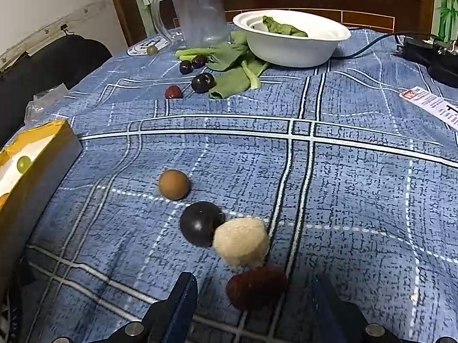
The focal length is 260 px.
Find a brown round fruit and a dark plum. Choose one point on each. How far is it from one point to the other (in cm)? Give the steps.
Brown round fruit: at (174, 184), depth ≈ 17.2 cm
Dark plum: at (199, 223), depth ≈ 14.8 cm
Offset across the image ≈ 3.4 cm
Depth offset = 17.2 − 14.8 = 2.4 cm
Total distance = √(offset across the image² + depth offset²) = √(3.4² + 2.4²) = 4.2 cm
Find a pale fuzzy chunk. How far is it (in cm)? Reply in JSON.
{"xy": [241, 242], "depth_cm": 13.8}
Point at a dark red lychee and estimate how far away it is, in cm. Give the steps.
Position in the image: (256, 288)
Opposite edges: (228, 299), (287, 278)
Apparent size = √((287 − 228)² + (299 − 278)²) = 63 px
Physical size ≈ 3.0 cm
Distance from the camera = focal length × physical size ÷ apparent size = 260 × 3.0 ÷ 63 = 12.4 cm
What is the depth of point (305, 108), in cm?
22.8
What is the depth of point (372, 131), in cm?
16.6
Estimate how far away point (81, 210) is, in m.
0.19
